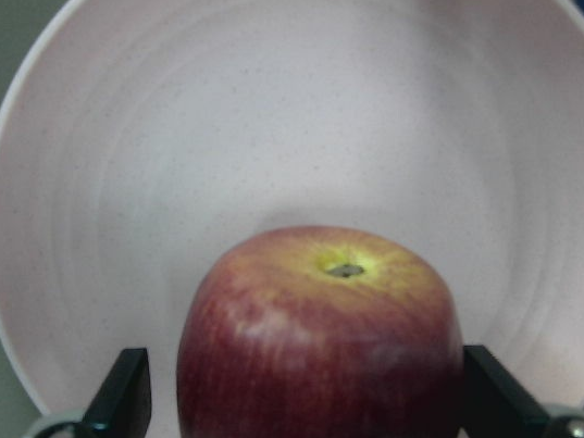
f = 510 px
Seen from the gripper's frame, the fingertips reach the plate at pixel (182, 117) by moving 3.8 cm left, 7.5 cm up and 1.7 cm forward.
